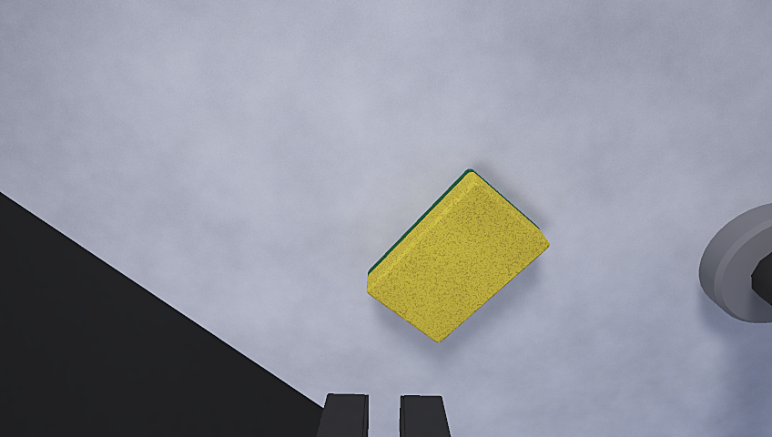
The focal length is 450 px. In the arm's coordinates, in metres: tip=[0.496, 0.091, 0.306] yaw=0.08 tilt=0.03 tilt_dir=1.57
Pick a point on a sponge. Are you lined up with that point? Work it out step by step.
Sponge: at (455, 258)
Where the gripper would land: (388, 157)
Gap right in the picture ≈ 0.046 m
Gap up in the picture ≈ -0.060 m
Picture right, in the arm's axes = (cos(yaw), sin(yaw)) = (cos(0.08), sin(0.08)) = (0.997, 0.080)
Picture up, in the arm's axes = (-sin(yaw), cos(yaw)) = (-0.080, 0.997)
Move = gap right × picture right + gap up × picture up = 0.046 × (0.997, 0.080) + (-0.060) × (-0.080, 0.997) = (0.051, -0.056) m
New position = tip + move = (0.496, 0.091) + (0.051, -0.056) = (0.547, 0.035) m
Distance to move = √(0.051² + (-0.056)²) = 0.076 m
Lined up (within 0.02 m)? 0.076 ≥ 0.02, so no
